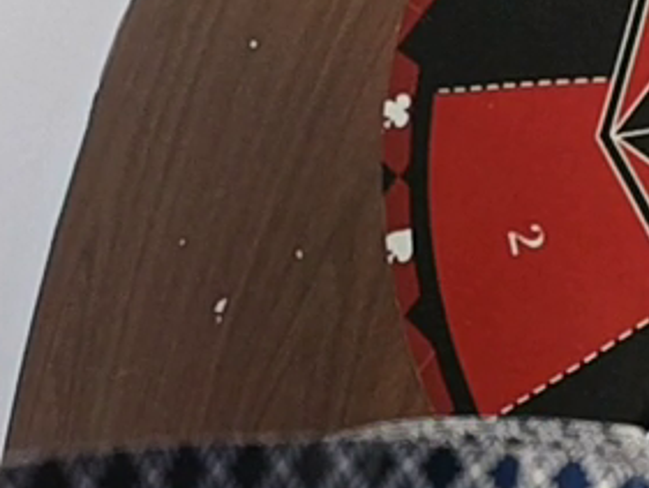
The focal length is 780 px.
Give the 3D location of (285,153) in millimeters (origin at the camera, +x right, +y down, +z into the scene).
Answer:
(-19, -43, 375)

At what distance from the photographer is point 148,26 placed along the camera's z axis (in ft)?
1.544

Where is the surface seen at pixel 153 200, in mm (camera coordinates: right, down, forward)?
(-97, -25, 435)

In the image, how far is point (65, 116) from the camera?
0.494m

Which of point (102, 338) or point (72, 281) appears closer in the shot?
point (102, 338)

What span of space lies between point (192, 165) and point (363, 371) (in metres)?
0.160

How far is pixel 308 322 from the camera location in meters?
0.348

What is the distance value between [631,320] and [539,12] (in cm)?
13.0

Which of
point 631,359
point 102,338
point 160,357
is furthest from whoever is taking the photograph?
point 102,338

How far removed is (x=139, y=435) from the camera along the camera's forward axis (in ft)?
1.347

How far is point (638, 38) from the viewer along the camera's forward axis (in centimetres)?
26.9

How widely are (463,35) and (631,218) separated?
0.365ft

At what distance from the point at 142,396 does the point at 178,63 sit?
190mm

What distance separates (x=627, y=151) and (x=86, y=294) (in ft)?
1.078

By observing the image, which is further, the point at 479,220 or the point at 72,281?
the point at 72,281

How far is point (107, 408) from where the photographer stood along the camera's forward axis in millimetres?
434

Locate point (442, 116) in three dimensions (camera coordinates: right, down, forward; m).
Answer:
(0.049, -0.053, 0.319)

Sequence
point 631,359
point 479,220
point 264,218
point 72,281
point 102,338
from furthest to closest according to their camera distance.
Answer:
1. point 72,281
2. point 102,338
3. point 264,218
4. point 479,220
5. point 631,359

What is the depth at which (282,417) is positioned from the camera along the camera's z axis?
0.348m

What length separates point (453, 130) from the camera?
1.032 ft

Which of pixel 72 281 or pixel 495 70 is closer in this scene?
pixel 495 70

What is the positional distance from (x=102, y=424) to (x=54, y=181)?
0.167 meters

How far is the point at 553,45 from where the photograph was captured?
29.2 cm
